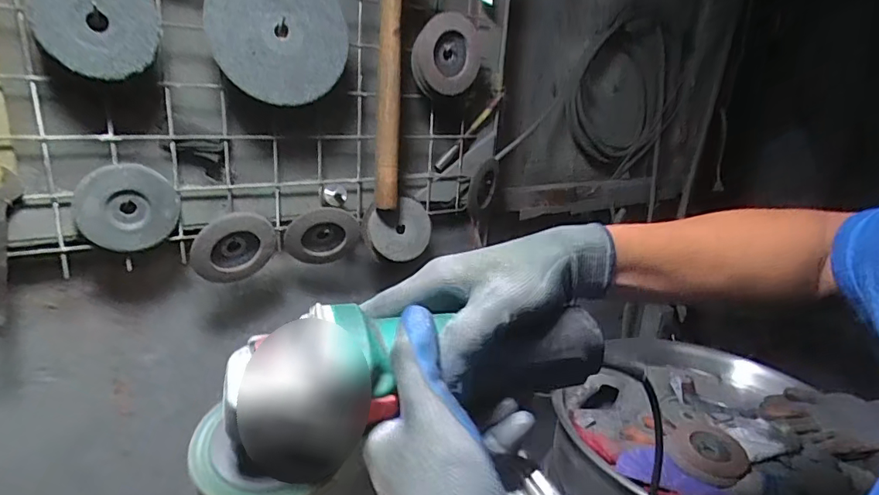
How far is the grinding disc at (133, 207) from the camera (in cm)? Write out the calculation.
Edge pixels: (71, 207), (180, 207)
True size ≈ 11.5 cm
Apparent size = 180 − 71 = 109 px
Focal length ≈ 510 px
Distance = focal length × true size / apparent size = 510 × 11.5 / 109 = 53.8 cm
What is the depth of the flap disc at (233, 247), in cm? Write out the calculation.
Edge pixels: (190, 247), (277, 247)
True size ≈ 10.1 cm
Apparent size = 277 − 190 = 87 px
Distance = focal length × true size / apparent size = 510 × 10.1 / 87 = 59.2 cm
